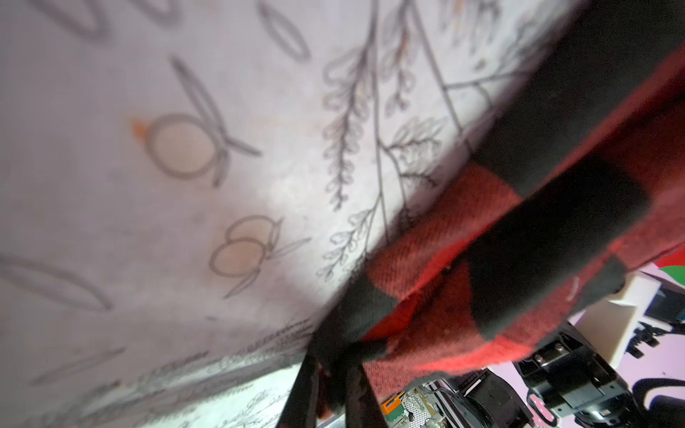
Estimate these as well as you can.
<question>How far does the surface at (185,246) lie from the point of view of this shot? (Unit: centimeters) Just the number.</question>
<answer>3.5</answer>
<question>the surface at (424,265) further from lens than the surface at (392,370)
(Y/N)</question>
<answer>N</answer>
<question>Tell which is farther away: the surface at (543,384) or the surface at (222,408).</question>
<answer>surface at (543,384)</answer>
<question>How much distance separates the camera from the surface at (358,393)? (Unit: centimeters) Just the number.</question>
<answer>6.9</answer>
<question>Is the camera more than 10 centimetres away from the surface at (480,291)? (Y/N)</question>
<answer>N</answer>
